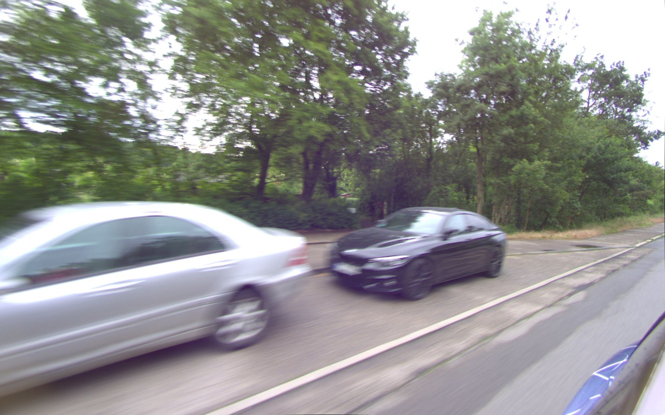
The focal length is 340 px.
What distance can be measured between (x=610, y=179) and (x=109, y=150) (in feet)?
87.2

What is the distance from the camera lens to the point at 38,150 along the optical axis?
1317cm

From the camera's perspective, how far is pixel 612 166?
66.7 ft

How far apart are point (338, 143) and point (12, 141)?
13042 mm

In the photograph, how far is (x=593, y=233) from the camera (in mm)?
17612

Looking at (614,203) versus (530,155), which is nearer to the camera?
(530,155)

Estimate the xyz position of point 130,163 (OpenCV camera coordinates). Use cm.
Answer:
(-845, -168, 1471)

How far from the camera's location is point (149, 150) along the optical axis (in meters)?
15.3

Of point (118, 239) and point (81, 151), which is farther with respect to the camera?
point (81, 151)

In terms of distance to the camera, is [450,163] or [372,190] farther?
[372,190]

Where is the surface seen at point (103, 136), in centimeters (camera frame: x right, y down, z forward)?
(-834, -238, 1275)

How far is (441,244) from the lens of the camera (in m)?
5.77

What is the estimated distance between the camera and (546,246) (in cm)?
1201

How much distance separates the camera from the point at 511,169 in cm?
1610

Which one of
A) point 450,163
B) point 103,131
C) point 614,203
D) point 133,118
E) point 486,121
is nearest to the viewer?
point 103,131

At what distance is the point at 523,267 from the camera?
8211mm

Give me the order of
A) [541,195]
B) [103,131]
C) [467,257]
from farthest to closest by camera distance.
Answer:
[541,195] > [103,131] > [467,257]

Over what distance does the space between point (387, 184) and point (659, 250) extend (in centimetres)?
2026

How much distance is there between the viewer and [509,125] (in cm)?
1717

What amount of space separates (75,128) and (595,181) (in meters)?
25.9

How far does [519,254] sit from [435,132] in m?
13.4

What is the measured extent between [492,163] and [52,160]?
68.7ft

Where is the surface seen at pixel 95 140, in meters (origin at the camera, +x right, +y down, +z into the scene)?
(-8.94, -2.34, 13.20)
